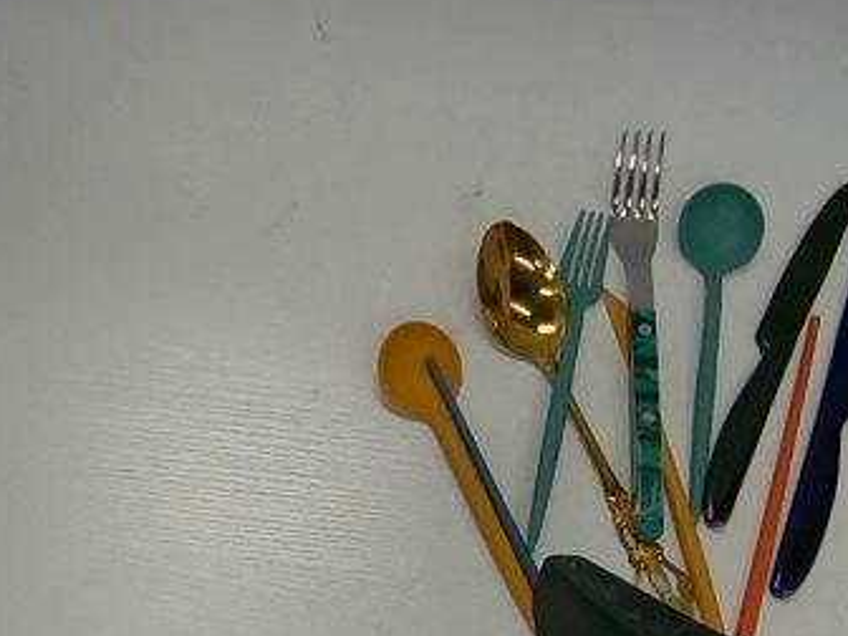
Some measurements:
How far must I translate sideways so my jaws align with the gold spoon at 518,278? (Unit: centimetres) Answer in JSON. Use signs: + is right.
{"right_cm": 11.6}
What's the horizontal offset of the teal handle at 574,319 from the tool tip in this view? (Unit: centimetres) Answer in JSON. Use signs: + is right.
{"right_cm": 14.7}
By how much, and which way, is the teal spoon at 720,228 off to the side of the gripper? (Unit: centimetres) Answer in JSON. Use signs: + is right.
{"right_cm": 22.1}
